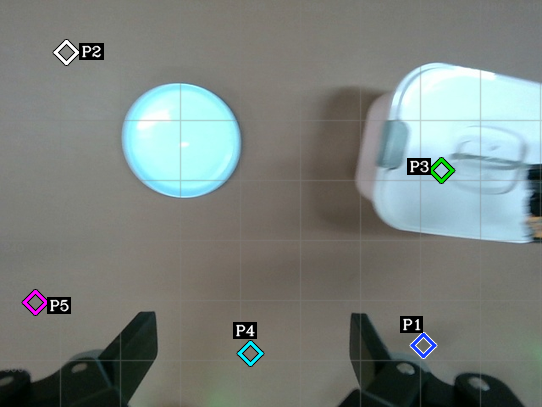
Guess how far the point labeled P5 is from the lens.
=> Depth: 57.9cm.
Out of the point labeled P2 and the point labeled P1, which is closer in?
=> The closer one is the point labeled P2.
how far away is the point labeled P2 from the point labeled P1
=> Straight line: 88.0cm.
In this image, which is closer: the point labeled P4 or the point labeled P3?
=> Going with the point labeled P3.
